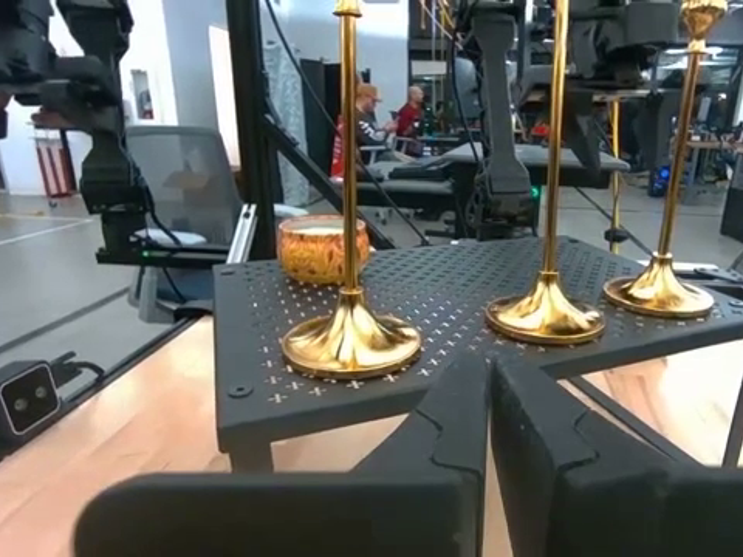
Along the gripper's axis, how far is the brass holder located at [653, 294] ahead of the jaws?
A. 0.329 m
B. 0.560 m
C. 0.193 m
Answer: C.
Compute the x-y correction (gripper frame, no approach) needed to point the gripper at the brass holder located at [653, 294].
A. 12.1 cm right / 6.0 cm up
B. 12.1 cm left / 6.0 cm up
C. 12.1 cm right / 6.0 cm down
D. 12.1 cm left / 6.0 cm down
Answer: C.
